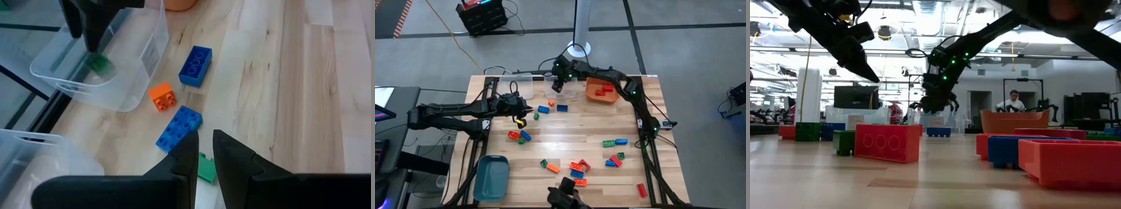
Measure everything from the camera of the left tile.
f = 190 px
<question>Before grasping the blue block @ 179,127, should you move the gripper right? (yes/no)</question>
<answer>no</answer>
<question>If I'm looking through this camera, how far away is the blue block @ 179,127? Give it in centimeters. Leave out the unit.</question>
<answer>24.5</answer>
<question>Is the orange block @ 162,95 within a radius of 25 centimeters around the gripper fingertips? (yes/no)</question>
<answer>yes</answer>
